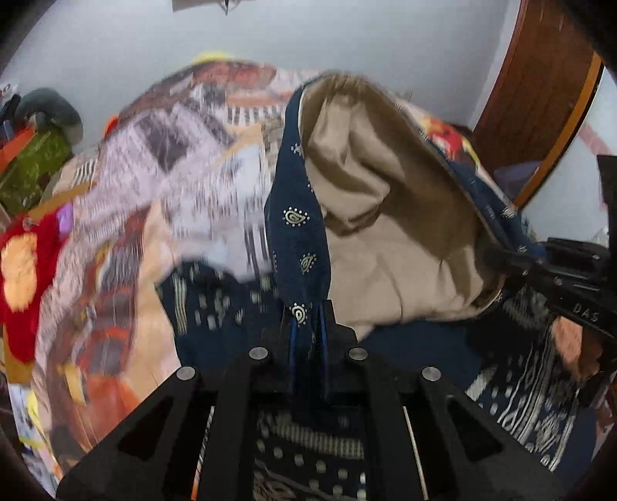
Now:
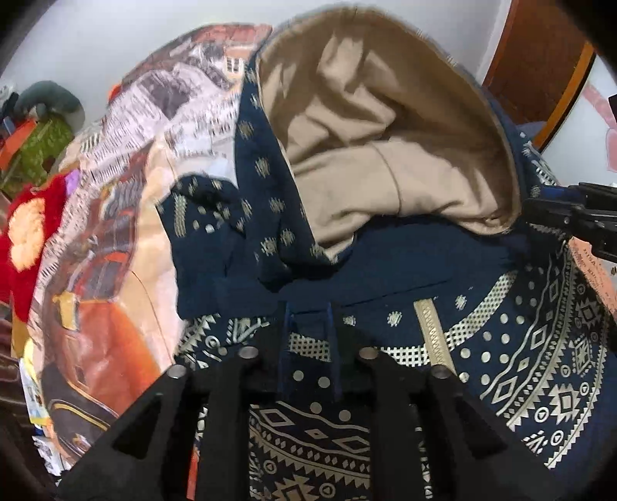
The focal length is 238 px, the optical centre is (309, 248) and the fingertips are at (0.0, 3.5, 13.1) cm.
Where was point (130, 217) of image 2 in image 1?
[128, 294]
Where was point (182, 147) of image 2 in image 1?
[180, 225]
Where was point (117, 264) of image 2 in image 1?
[120, 342]
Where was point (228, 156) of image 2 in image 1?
[229, 242]
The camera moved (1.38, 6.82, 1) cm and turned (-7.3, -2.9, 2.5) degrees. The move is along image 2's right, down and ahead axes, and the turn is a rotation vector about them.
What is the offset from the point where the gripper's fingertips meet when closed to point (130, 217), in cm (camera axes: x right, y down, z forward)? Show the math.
In image 1: (128, 294)
Lens distortion: too large to triangulate
Estimated depth ≈ 21.1 cm
Right of the camera ≈ -20.4 cm
Down from the camera ≈ -3.5 cm
From the fingertips = (right, down, depth) − fingertips = (-20.4, -3.5, 21.1) − (0.0, 3.5, 13.1) = (-20.4, -7.0, 8.0) cm
Between the fingers? no
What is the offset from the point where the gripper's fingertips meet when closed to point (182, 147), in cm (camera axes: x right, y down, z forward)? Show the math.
In image 1: (180, 225)
Lens distortion: too large to triangulate
Estimated depth ≈ 23.3 cm
Right of the camera ≈ -14.9 cm
Down from the camera ≈ -11.9 cm
From the fingertips = (right, down, depth) − fingertips = (-14.9, -11.9, 23.3) − (0.0, 3.5, 13.1) = (-14.9, -15.4, 10.2) cm
Between the fingers? no
